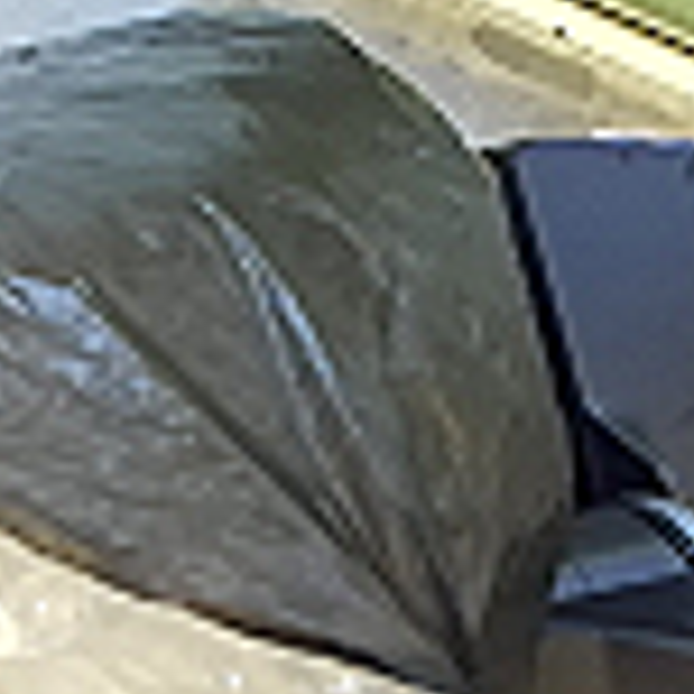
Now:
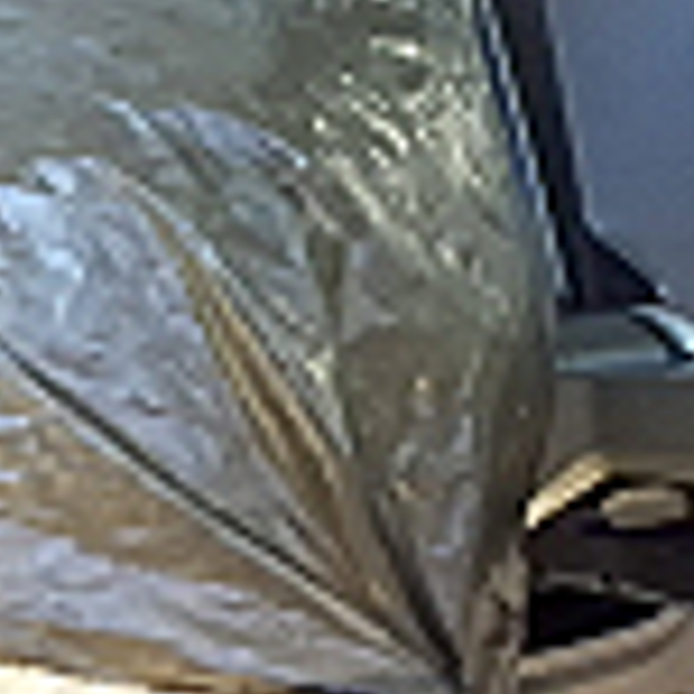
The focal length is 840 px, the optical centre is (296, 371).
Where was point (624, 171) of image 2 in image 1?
[616, 348]
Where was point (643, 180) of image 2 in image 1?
[635, 356]
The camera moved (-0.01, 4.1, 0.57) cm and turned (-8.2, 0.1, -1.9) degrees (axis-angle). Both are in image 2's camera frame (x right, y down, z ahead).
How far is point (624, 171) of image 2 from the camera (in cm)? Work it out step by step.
Match in image 1: (616, 348)
Lens distortion: small
Without the rotation = (616, 348) rotated by (8.2, -0.1, 1.9) degrees = (621, 237)
Parallax in y = 237 - 171 = 66 px
Pixels from centre = 237 - 371 = -134 px
Depth = (focal length * move down - pixels from centre * move ahead) / parallax = (840 * 4.1 - (-134) * 0.57) / 66 = (3444 - (-76.38)) / 66 = 3520.38 / 66 = 53.3 cm
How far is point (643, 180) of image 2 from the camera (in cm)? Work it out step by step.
Match in image 1: (635, 356)
Lens distortion: small
Without the rotation = (635, 356) rotated by (8.2, -0.1, 1.9) degrees = (640, 246)
Parallax in y = 246 - 180 = 66 px
Pixels from centre = 246 - 371 = -125 px
Depth = (focal length * move down - pixels from centre * move ahead) / parallax = (840 * 4.1 - (-125) * 0.57) / 66 = (3444 - (-71.25)) / 66 = 3515.25 / 66 = 53.3 cm
